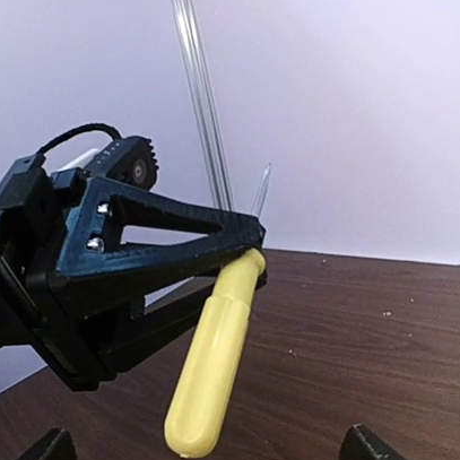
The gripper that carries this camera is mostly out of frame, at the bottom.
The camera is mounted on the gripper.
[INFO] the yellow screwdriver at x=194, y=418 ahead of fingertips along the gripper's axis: 0.5 in
